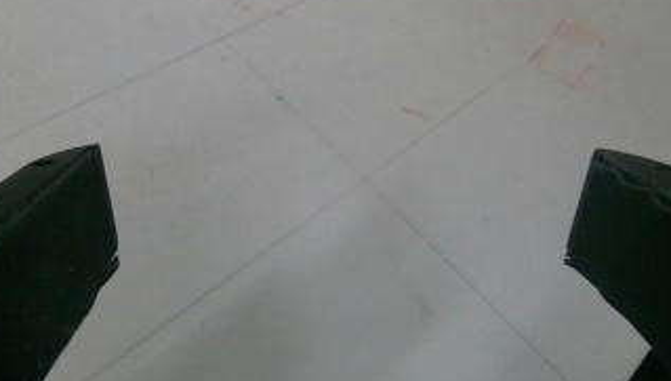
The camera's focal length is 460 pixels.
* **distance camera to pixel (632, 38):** 0.246 m.
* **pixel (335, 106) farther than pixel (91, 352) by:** 0.065 m.
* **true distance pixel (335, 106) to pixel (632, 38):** 0.170 m.
